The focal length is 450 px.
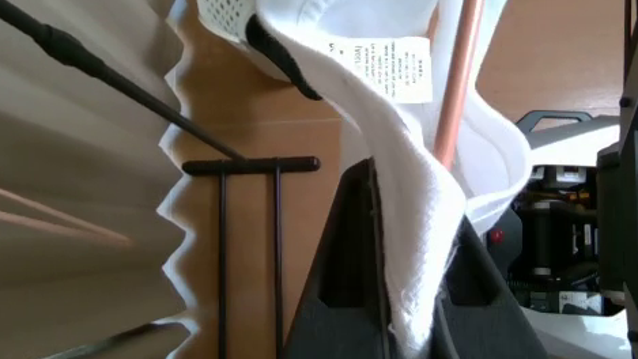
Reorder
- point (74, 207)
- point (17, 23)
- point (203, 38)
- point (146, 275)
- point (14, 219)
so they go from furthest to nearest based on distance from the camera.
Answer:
point (203, 38)
point (146, 275)
point (74, 207)
point (14, 219)
point (17, 23)

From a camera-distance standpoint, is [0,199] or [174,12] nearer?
[0,199]

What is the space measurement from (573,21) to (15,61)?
133.8 centimetres

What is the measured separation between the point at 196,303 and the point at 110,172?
467mm

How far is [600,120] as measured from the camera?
93.7 cm

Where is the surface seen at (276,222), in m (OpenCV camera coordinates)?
(-0.116, 0.121, 1.245)

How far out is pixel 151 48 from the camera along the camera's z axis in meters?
1.191

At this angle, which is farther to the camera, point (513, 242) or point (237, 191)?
point (237, 191)

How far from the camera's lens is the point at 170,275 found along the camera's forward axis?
4.099 feet

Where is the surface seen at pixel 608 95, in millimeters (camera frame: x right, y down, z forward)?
(811, -236, 1162)

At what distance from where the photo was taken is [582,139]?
36.21 inches

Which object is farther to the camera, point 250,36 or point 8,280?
point 250,36

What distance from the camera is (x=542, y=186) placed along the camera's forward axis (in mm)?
1027

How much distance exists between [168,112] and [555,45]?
106.5 cm

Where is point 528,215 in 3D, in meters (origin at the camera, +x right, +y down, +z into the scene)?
(0.484, 0.083, 0.970)

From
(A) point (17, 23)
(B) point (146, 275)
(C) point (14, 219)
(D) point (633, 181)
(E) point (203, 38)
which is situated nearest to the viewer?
(D) point (633, 181)

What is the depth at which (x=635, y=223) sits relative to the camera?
0.378 meters

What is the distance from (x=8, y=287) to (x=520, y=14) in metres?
1.366

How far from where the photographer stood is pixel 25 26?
46.8 centimetres

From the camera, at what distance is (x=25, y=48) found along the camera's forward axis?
31.12 inches

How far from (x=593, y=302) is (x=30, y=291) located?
110.9 centimetres

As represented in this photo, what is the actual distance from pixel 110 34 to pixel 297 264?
2.352ft

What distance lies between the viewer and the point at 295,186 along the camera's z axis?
1.261 m
